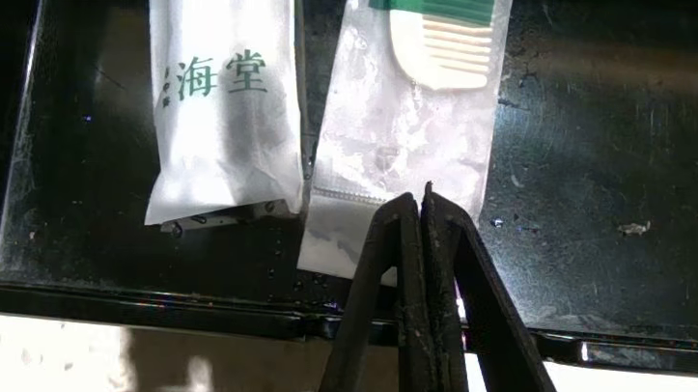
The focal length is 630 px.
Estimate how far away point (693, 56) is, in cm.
16.3
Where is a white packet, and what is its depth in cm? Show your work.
Location: (407, 122)
Edges: (334, 69), (496, 95)
Size in pixels = √((496 − 334)² + (95 − 69)²) = 164 px
Physical size ≈ 3.9 cm
Depth = focal length × physical size / size in pixels = 630 × 3.9 / 164 = 15.0 cm
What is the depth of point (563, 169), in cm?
15.6
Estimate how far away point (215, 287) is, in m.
0.146
